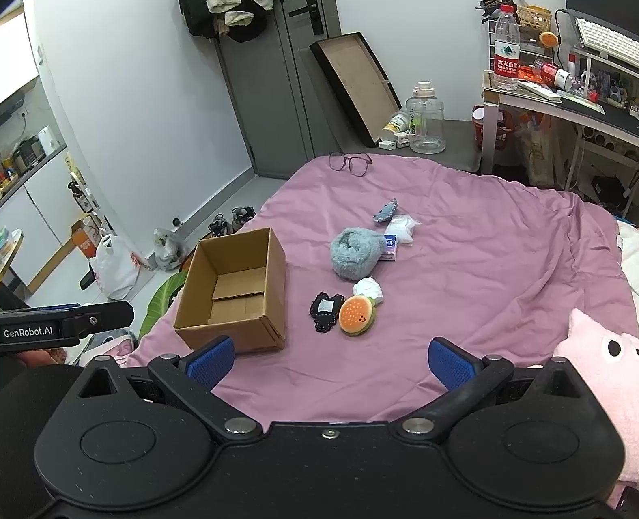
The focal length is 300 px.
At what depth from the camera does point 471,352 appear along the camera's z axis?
36.4cm

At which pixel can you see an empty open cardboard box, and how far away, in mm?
(236,293), 569 mm

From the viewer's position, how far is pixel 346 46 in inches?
37.18

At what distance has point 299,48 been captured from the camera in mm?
1173

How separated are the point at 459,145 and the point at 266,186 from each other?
4.062 feet

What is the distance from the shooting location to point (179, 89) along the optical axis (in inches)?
50.70

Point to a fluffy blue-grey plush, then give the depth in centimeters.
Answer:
[356, 253], 49.6 centimeters

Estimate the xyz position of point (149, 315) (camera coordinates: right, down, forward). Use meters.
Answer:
(-0.777, 0.251, 1.213)

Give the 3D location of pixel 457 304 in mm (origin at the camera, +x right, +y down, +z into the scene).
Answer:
(216, 70, 439)

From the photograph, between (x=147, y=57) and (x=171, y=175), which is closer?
(x=147, y=57)

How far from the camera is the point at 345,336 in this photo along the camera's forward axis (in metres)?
0.459

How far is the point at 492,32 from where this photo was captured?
628 millimetres

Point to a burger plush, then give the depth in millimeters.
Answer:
[357, 315], 443 millimeters

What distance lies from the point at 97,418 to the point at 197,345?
1.429 ft

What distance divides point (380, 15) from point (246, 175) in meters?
1.292

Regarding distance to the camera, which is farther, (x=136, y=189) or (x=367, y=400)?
(x=136, y=189)

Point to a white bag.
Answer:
[401, 228]

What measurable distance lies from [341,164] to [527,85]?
22.30 inches

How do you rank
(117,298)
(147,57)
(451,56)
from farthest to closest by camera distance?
(117,298) → (147,57) → (451,56)

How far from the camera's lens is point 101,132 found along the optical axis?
1.024 m

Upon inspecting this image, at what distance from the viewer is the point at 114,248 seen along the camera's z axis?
4.255ft

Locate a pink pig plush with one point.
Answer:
(605, 383)
